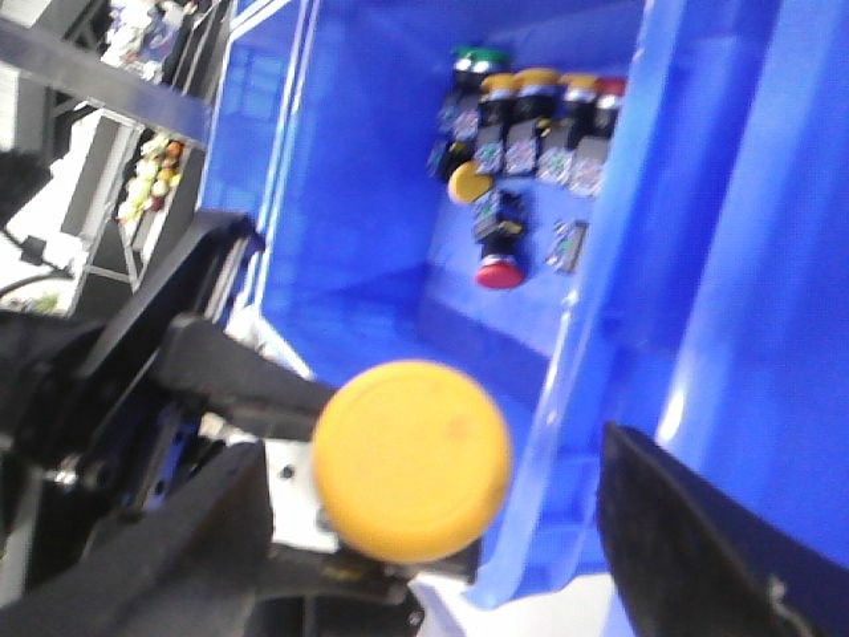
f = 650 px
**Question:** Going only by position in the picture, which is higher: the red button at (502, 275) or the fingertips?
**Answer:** The red button at (502, 275) is higher in the picture.

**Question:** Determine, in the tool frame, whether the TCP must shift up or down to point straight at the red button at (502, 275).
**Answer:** Move down.

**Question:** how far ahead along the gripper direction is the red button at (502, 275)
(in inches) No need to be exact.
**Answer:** About 15 inches.

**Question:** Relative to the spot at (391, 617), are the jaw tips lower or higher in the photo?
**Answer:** In the photo, the jaw tips appear higher than the spot at (391, 617).

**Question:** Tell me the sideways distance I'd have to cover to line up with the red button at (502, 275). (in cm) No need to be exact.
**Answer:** 6 centimeters right or so.

